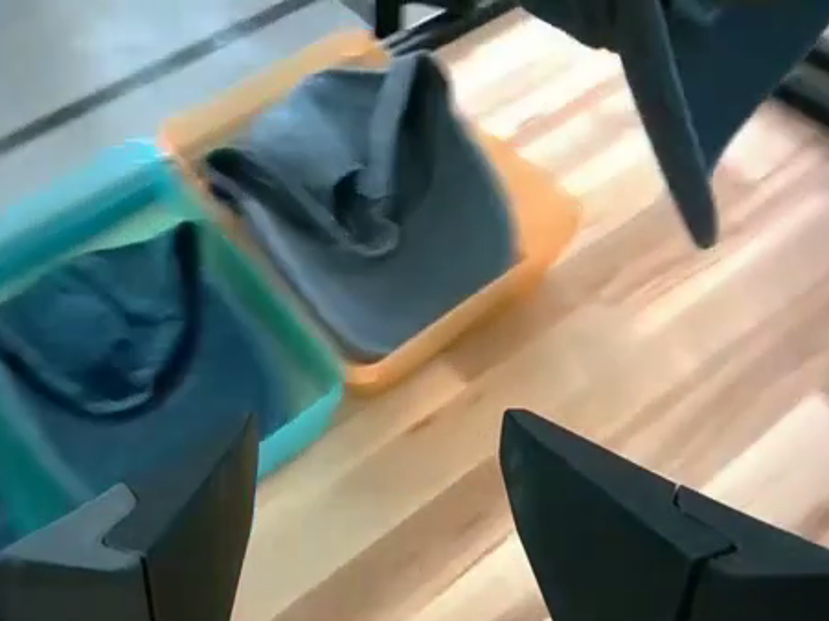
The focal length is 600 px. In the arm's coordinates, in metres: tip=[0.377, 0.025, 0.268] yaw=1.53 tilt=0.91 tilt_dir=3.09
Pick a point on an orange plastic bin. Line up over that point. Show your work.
Orange plastic bin: pixel (478, 276)
Going straight down, the gripper lands at: (352, 619)
Gap right in the picture ≈ 0.088 m
Gap up in the picture ≈ 0.206 m
Picture right, in the arm's axes = (cos(yaw), sin(yaw)) = (cos(1.53), sin(1.53)) = (0.041, 0.999)
Picture up, in the arm's axes = (-sin(yaw), cos(yaw)) = (-0.999, 0.041)
Move = gap right × picture right + gap up × picture up = 0.088 × (0.041, 0.999) + 0.206 × (-0.999, 0.041) = (-0.202, 0.096) m
New position = tip + move = (0.377, 0.025) + (-0.202, 0.096) = (0.175, 0.121) m
Distance to move = √((-0.202)² + 0.096²) = 0.224 m
Already lined up (within 0.02 m)? 0.224 ≥ 0.02, so no
